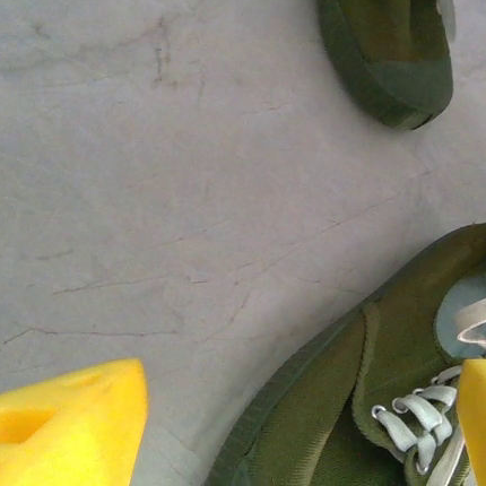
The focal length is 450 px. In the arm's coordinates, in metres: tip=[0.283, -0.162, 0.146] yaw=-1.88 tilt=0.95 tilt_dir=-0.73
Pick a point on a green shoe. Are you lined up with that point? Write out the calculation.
Green shoe: at (318, 426)
Where the gripper would land, going straight down: (156, 390)
Offset right in the picture ≈ 0.058 m
Offset up in the picture ≈ -0.014 m
Picture right, in the arm's axes = (cos(yaw), sin(yaw)) = (cos(-1.88), sin(-1.88)) = (-0.304, -0.953)
Picture up, in the arm's axes = (-sin(yaw), cos(yaw)) = (0.953, -0.304)
Move = offset right × picture right + offset up × picture up = 0.058 × (-0.304, -0.953) + (-0.014) × (0.953, -0.304) = (-0.031, -0.051) m
Target = tip + move = (0.283, -0.162) + (-0.031, -0.051) = (0.252, -0.213) m
Length of the move = √((-0.031)² + (-0.051)²) = 0.060 m
Lined up (within 0.02 m)? 0.060 ≥ 0.02, so no
